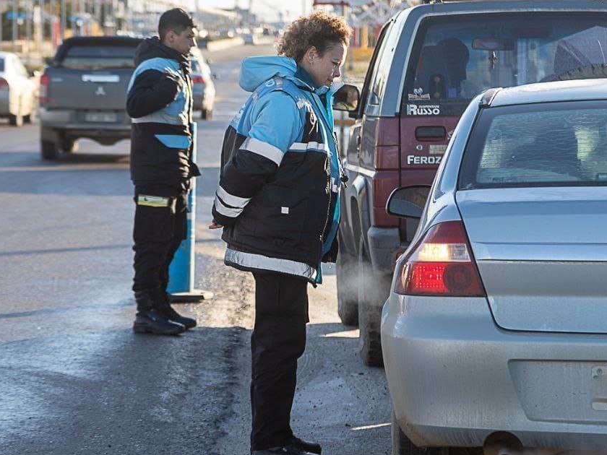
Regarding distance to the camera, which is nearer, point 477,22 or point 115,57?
point 477,22

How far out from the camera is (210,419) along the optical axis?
619 centimetres

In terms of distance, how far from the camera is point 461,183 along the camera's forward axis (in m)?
4.57

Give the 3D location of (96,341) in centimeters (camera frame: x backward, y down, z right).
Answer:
(-787, 65, -117)

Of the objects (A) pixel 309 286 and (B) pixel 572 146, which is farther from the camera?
(A) pixel 309 286

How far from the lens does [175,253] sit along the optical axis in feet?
28.5

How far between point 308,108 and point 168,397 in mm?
1884

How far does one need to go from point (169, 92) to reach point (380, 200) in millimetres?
1619

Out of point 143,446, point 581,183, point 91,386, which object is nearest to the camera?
point 581,183

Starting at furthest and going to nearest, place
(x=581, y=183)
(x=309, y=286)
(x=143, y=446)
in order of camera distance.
(x=309, y=286)
(x=143, y=446)
(x=581, y=183)

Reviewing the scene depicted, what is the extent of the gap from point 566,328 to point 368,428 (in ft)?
7.21

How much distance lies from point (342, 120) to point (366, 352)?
1370 cm

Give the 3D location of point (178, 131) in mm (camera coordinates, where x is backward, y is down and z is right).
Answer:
(-7974, -551, -722)

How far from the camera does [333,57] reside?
216 inches

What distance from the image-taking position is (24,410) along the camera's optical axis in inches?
247

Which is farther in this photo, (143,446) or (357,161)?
(357,161)

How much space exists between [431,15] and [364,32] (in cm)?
6191

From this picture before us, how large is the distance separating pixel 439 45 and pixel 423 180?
0.76 metres

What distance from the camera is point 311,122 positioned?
5314 mm

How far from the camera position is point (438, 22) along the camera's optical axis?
6.99 metres

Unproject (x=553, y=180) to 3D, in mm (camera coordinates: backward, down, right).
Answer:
(-4484, -154, 813)

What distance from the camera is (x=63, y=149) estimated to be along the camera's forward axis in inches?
852

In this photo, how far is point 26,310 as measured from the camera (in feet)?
29.1
